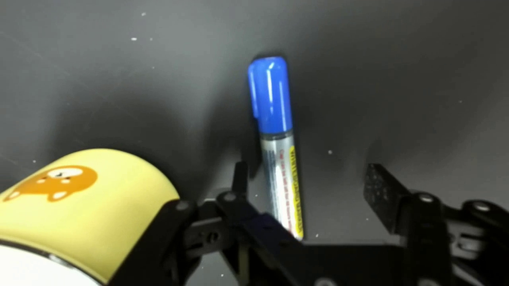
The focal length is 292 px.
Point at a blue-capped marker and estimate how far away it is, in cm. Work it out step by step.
Position in the image: (280, 151)
Edge pixels: (261, 151), (295, 147)
Size in pixels = sqrt((295 - 261)^2 + (151 - 147)^2) = 34 px
Real size ≈ 1.8 cm
Distance from the camera = focal length * real size / size in pixels = 292 * 1.8 / 34 = 15.5 cm
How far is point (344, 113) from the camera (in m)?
0.16
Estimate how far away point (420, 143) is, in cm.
16.9
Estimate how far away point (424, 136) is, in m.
0.17
